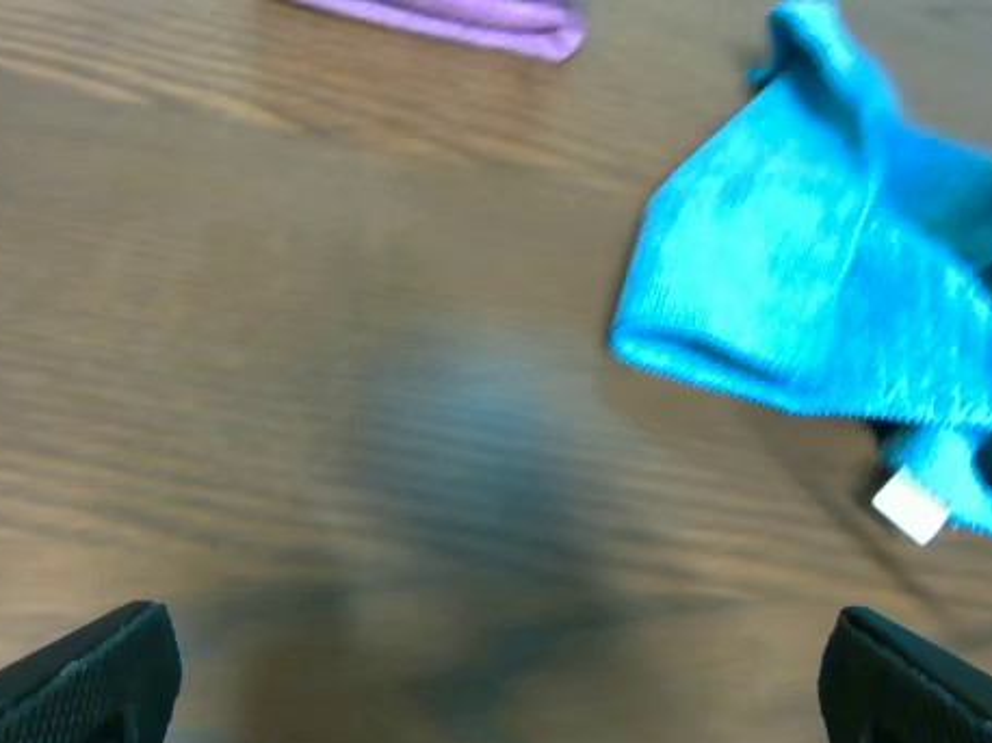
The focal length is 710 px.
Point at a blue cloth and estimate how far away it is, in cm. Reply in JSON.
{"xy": [830, 291], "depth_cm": 26.4}
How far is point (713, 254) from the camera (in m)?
0.267
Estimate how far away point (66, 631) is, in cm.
17.7
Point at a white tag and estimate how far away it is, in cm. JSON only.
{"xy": [904, 501], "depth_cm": 24.9}
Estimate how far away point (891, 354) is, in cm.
24.8
